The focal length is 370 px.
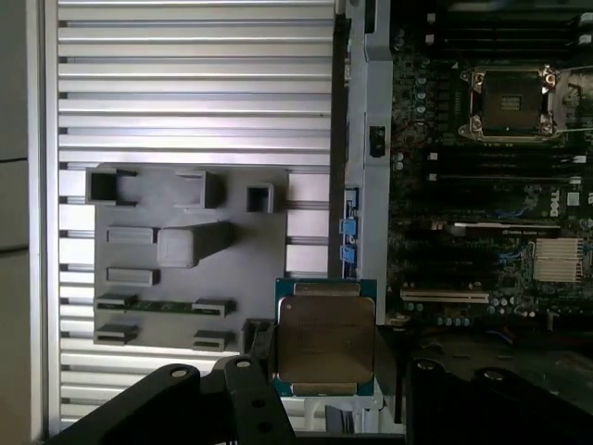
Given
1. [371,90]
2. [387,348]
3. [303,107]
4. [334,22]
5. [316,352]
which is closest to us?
[387,348]

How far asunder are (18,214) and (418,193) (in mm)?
1429

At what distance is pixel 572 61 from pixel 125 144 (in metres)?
0.480

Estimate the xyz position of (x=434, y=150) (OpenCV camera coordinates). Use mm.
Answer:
(139, -78, 373)

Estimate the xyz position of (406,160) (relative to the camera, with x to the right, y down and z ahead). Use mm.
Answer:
(112, -68, 377)

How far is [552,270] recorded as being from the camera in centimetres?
36.8

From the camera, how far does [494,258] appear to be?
37.7 cm

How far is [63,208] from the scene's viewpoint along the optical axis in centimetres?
42.4

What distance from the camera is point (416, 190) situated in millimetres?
378

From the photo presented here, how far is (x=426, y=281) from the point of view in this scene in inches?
14.96

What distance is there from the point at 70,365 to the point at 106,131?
0.926ft

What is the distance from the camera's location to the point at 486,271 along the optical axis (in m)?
0.378

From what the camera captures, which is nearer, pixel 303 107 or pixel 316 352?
pixel 316 352

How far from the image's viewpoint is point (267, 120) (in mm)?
405

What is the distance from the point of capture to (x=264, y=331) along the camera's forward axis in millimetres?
153

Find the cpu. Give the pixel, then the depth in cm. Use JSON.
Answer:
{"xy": [325, 338], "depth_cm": 16.0}

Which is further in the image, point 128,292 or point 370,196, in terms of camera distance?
point 128,292

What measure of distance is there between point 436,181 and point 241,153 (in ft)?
0.693
